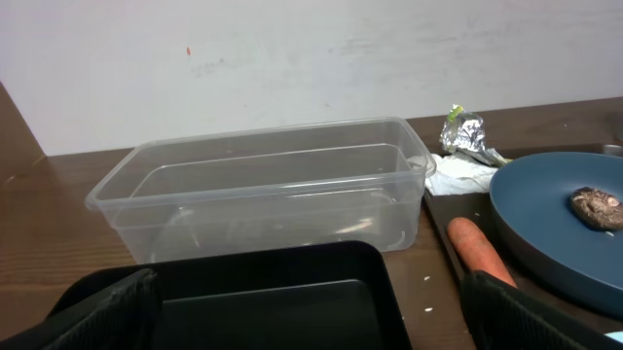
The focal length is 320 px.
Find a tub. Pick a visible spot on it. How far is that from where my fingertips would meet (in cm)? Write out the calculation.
Where the fingertips would meet: pixel (310, 287), depth ≈ 9.5 cm
Tub: pixel (263, 190), depth ≈ 26.5 cm
Forward = object depth - fingertip depth = 26.5 - 9.5 = 17.0 cm
Right of the fingertips ≈ -4.1 cm
Down from the fingertips ≈ -2.1 cm
Total distance = √(forward² + right² + down²) = √(17.0² + (-4.1)² + (-2.1)²) = 17.6 cm
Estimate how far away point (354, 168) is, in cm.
39.5
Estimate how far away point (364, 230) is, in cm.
30.2
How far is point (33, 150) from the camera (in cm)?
61.1
